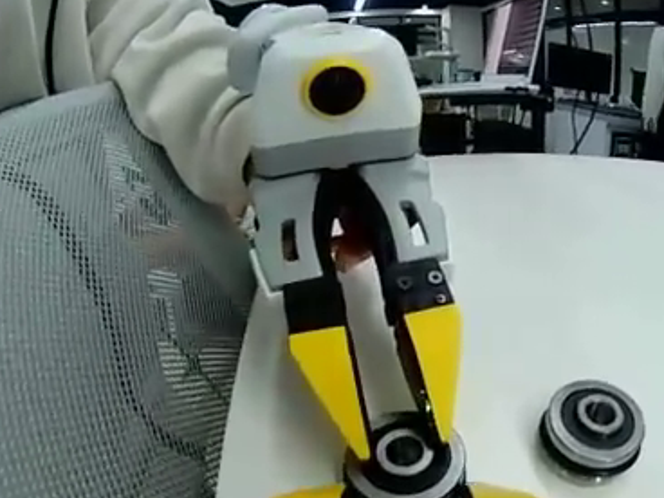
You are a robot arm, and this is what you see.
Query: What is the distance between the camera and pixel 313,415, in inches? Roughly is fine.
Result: 6 in
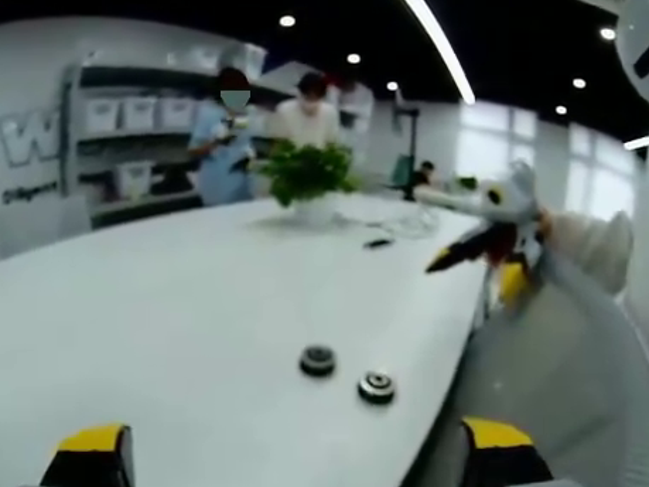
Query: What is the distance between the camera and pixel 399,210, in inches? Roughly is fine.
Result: 64 in
